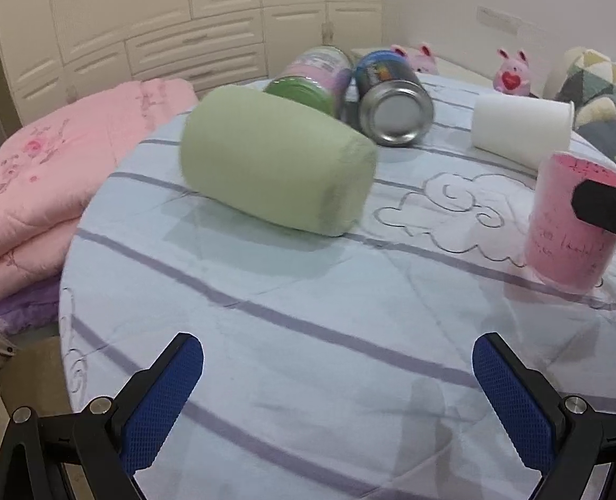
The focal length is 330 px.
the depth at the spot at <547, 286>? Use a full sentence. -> The distance from the camera to the spot at <547, 286> is 15.1 cm.
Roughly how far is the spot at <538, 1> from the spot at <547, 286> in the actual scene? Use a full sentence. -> A string stretched from the spot at <538, 1> to the spot at <547, 286> would measure 134.6 cm.
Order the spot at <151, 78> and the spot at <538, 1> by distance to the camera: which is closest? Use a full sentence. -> Of the spot at <151, 78> and the spot at <538, 1>, the one in front from the camera's view is the spot at <538, 1>.
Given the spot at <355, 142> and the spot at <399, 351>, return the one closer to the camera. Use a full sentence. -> In this photo, of the spot at <355, 142> and the spot at <399, 351>, the one closer to the camera is the spot at <399, 351>.
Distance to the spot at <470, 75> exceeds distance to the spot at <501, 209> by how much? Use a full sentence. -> How much farther the spot at <470, 75> is than the spot at <501, 209> from the camera: 98.5 cm.
